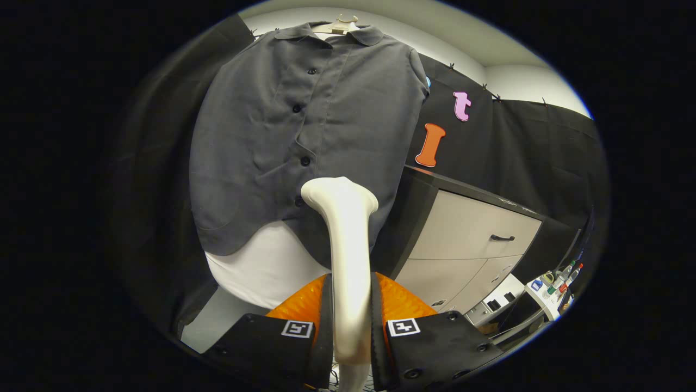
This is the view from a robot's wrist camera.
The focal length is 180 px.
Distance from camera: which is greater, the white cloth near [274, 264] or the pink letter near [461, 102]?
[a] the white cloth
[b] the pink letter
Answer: [b]
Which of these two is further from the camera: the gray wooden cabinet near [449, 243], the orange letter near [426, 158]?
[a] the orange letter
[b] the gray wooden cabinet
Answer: [a]
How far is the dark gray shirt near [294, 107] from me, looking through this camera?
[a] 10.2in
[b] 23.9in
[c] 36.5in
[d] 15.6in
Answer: [a]
